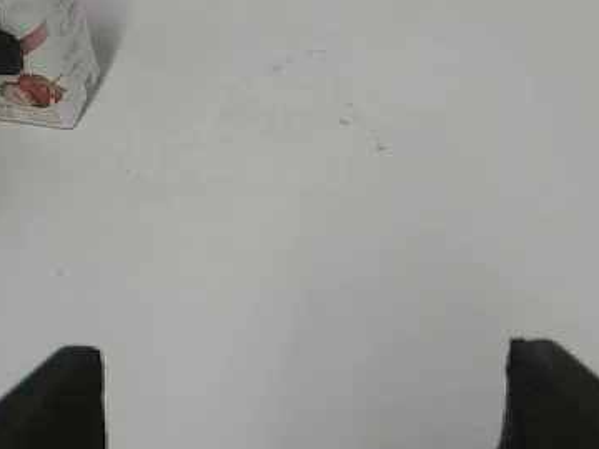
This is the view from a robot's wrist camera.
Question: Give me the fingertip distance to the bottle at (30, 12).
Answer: approx. 14 in

